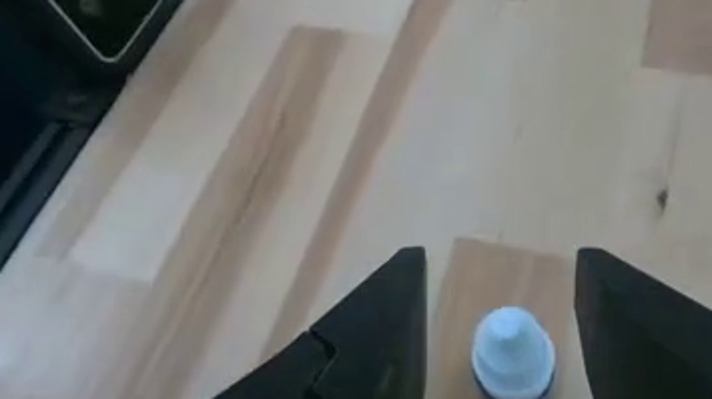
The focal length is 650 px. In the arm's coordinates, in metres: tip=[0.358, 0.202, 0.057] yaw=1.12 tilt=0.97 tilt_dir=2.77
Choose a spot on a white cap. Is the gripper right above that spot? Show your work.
White cap: at (512, 361)
Spot straight below the gripper: (506, 330)
Error right in the image: about 0.001 m
Error up in the image: about -0.005 m
Image right, in the arm's axes = (cos(yaw), sin(yaw)) = (cos(1.12), sin(1.12)) = (0.436, 0.900)
Image up, in the arm's axes = (-sin(yaw), cos(yaw)) = (-0.900, 0.436)
Move = error right * image right + error up * image up = 0.001 * (0.436, 0.900) + (-0.005) * (-0.900, 0.436) = (0.005, -0.001) m
New position = tip + move = (0.358, 0.202) + (0.005, -0.001) = (0.363, 0.201) m
Distance to move = sqrt(0.005^2 + (-0.001)^2) = 0.005 m
Lined up (within 0.02 m)? 0.005 < 0.02, so yes
